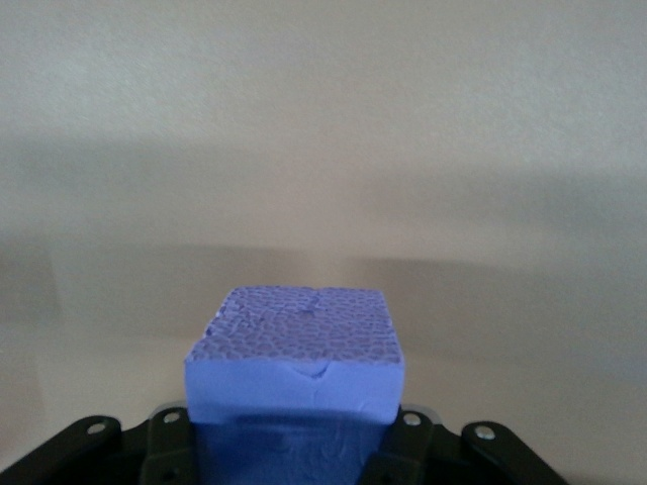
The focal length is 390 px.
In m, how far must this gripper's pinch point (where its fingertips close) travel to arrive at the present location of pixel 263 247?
0.111

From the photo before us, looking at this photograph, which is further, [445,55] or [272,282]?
[272,282]

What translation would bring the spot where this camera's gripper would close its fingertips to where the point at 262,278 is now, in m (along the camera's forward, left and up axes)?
(0.093, 0.032, 0.042)

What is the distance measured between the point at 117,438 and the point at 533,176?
239mm

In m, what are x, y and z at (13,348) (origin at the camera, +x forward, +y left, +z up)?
(0.280, 0.225, -0.073)

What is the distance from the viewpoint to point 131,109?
231mm

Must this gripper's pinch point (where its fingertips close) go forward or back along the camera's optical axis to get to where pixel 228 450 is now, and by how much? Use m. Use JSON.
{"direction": "back", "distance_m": 0.054}

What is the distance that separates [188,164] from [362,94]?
0.368 ft

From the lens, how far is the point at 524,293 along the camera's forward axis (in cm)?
25.2

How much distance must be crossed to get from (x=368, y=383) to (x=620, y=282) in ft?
0.744

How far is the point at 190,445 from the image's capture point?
98 millimetres

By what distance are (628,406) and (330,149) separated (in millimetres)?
270

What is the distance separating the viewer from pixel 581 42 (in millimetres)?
212

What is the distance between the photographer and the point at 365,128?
0.229 m

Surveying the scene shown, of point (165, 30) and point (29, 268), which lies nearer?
point (165, 30)

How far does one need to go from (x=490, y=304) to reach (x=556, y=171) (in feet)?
0.298

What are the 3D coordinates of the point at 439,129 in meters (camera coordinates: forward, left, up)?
(0.227, -0.065, 0.068)

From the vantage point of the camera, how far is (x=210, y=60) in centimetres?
22.2

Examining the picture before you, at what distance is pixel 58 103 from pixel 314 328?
8.77 inches

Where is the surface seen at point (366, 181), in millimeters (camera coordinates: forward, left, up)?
(237, -24, 40)

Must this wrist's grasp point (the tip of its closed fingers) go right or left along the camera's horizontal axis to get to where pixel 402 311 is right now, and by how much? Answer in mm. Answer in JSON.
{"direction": "right", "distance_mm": 61}

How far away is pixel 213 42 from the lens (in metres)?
0.219

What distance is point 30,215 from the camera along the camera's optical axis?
0.252 metres

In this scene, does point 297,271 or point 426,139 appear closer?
point 426,139

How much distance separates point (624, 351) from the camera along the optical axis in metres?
0.259
